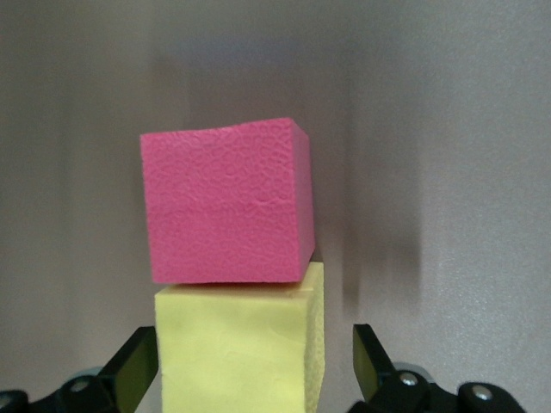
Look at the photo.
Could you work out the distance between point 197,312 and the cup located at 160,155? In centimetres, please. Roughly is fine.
no cup in this image
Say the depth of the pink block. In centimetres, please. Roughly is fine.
12 cm
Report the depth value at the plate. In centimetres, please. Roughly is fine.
no plate in view
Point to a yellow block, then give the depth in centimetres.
237,348, 12 cm
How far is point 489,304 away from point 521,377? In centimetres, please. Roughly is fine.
4 cm
